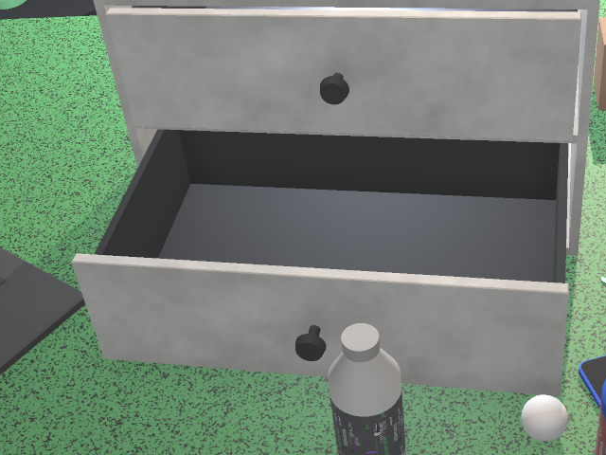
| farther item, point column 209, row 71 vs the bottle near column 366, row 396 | point column 209, row 71 |
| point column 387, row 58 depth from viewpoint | 96.1 cm |
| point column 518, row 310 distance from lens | 87.6 cm |
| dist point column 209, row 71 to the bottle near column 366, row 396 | 36.4 cm |
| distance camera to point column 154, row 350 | 100.7 cm |
